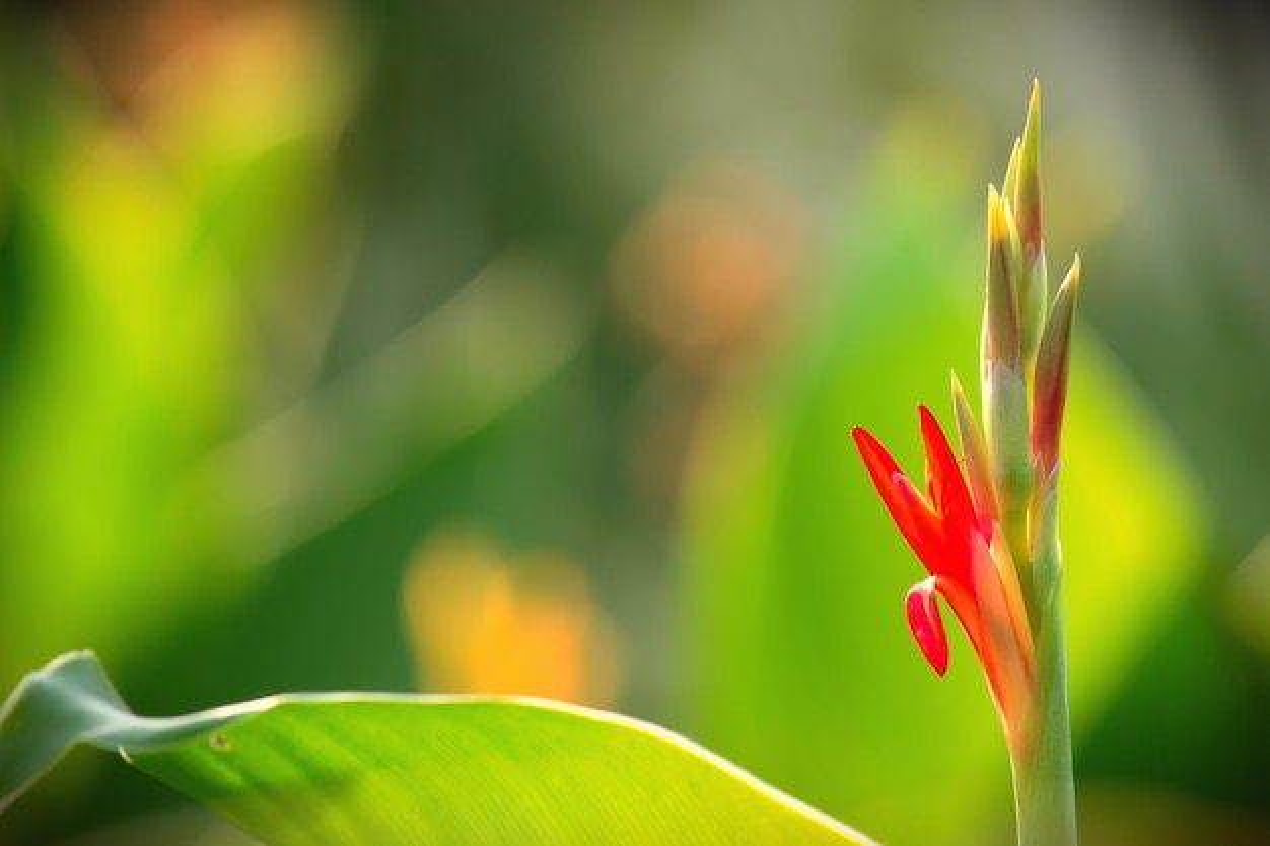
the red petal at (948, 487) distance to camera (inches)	23.6
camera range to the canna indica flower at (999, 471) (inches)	22.6
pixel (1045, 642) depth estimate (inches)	22.6
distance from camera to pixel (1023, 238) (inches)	23.5
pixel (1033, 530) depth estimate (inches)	22.7
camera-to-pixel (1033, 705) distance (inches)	22.7
